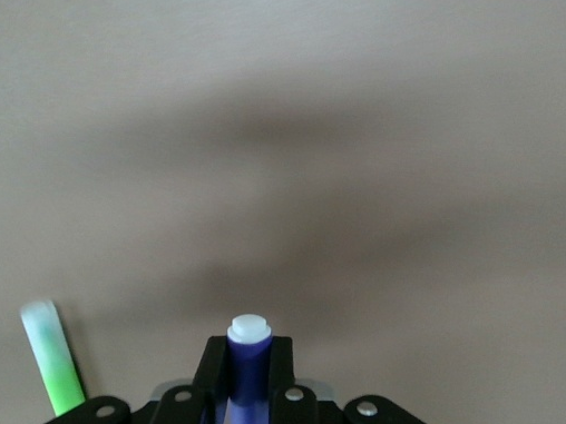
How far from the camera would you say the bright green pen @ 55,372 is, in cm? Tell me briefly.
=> About 20.8 cm from the camera.
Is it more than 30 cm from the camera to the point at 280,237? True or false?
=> False.
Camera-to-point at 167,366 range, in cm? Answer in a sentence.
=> It's 21.1 cm away.
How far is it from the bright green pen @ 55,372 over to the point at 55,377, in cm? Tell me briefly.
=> Somewhere around 0.3 cm.
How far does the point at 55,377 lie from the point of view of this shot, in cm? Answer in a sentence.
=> That's 20.9 cm.
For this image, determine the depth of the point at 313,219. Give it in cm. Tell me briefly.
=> Around 19.6 cm.
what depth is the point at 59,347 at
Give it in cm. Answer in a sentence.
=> It's about 20.7 cm away.
